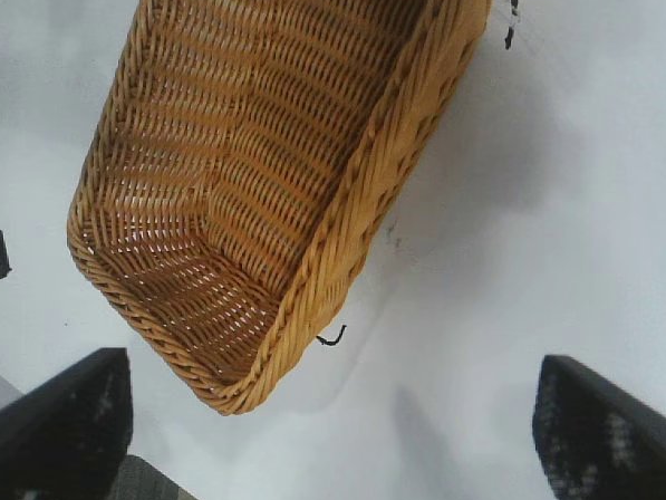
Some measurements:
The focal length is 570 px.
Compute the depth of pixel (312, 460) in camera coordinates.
37.8cm
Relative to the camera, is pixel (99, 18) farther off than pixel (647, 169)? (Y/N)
Y
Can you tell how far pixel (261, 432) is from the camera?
40.1cm
